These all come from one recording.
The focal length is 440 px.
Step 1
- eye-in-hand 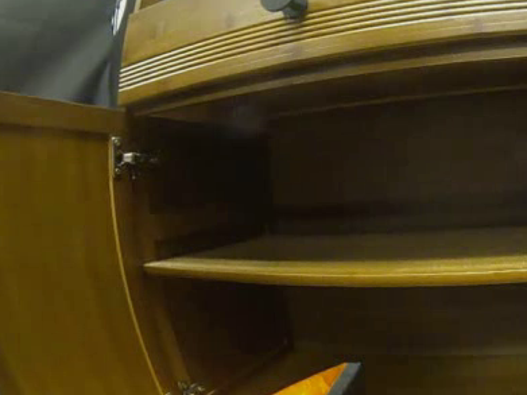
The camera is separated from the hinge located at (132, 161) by 0.570 meters.
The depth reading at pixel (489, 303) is 0.660 meters.
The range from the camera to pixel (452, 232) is 0.586 meters.
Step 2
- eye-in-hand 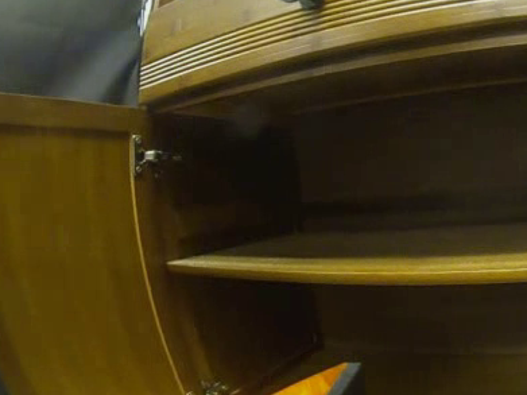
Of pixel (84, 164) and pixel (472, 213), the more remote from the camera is pixel (472, 213).
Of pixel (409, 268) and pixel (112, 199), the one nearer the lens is pixel (409, 268).
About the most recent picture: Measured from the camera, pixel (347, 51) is 0.394 meters away.
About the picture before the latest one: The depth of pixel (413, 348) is 0.749 meters.
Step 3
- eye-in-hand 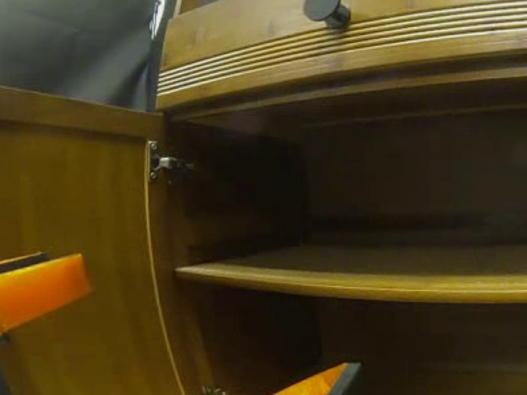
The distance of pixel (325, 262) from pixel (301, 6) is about 0.378 meters.
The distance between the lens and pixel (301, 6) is 0.455 meters.
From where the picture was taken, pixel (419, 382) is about 0.683 meters away.
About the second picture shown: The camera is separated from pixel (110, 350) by 0.478 meters.
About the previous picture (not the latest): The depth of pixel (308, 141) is 0.865 meters.
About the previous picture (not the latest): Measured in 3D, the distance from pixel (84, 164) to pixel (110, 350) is 0.239 meters.
